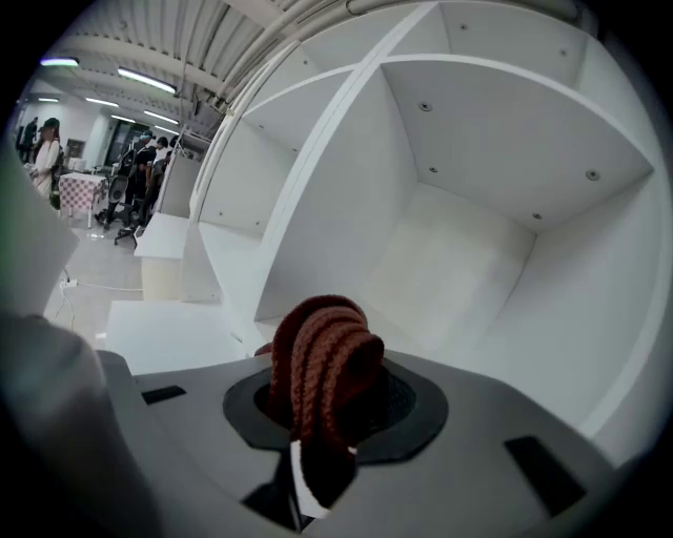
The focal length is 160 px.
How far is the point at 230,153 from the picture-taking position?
1.110 feet

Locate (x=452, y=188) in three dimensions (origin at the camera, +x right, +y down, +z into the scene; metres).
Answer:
(0.215, -0.147, 0.244)

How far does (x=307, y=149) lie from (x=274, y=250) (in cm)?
9.6

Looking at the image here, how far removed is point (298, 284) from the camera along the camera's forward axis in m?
0.173

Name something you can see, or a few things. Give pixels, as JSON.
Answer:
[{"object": "cloth", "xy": [321, 370]}]

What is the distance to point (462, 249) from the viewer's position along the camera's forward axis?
24.8cm

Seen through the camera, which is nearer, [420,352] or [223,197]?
[420,352]

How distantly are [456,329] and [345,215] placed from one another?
0.924 feet

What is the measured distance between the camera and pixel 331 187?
139mm

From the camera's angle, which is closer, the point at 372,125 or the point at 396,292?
the point at 372,125

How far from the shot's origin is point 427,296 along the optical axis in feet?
0.909

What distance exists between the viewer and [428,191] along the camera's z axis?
0.282 meters

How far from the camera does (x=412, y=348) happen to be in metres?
0.265

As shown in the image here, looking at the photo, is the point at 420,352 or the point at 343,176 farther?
the point at 420,352

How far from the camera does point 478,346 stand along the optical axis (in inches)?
8.47

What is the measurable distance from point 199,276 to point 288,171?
0.697 metres

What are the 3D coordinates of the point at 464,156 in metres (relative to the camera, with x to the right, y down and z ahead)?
(0.169, -0.150, 0.154)

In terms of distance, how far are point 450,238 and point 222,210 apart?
1.944 ft
